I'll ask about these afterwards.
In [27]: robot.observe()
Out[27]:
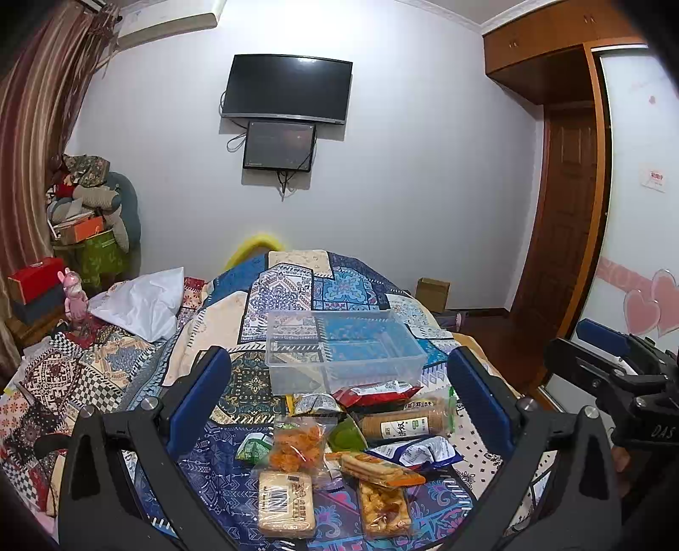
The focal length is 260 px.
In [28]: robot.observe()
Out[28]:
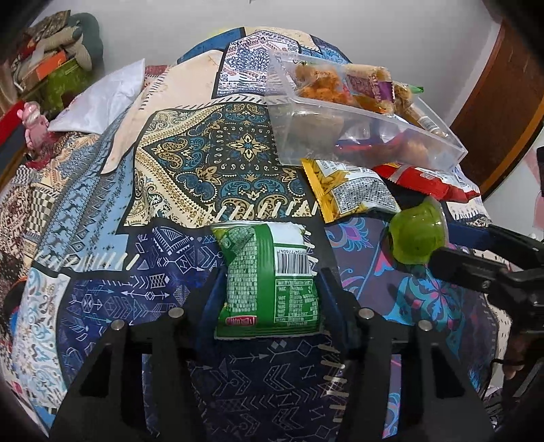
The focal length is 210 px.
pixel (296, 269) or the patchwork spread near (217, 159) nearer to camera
Pixel (296, 269).
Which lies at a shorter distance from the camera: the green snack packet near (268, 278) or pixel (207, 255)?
The green snack packet near (268, 278).
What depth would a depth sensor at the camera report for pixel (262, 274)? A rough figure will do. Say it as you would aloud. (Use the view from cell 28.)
Four inches.
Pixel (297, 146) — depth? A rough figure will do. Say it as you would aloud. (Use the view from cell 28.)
Seven inches.
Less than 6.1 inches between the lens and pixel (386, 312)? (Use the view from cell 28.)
Yes.
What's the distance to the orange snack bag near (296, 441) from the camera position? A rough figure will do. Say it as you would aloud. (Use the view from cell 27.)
Nine inches.
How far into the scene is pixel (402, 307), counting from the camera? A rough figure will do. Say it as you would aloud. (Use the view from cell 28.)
Five inches.
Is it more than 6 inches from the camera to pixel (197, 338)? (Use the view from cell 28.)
No.
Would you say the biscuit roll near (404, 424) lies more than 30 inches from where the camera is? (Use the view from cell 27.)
No.
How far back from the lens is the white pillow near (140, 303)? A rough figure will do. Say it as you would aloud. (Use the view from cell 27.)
Thirty inches.
